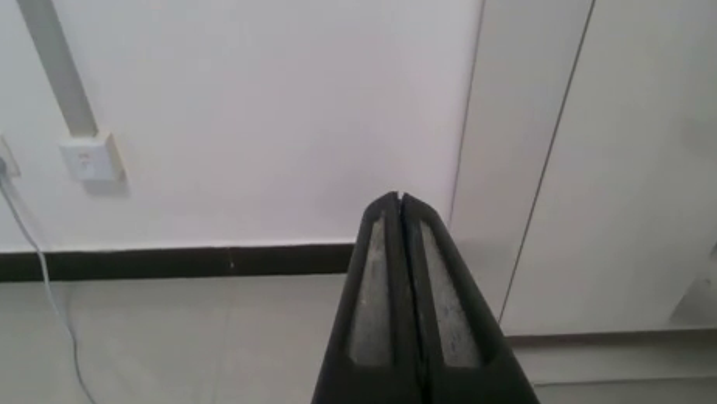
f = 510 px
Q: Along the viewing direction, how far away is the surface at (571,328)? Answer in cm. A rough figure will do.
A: 59 cm
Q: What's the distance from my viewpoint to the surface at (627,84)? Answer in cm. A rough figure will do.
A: 39 cm
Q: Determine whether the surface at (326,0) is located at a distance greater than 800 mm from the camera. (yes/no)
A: No
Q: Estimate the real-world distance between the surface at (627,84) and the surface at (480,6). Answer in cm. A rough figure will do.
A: 24 cm
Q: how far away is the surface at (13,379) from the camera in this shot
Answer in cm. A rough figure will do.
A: 65 cm
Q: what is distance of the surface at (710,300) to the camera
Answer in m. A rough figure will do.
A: 0.63 m
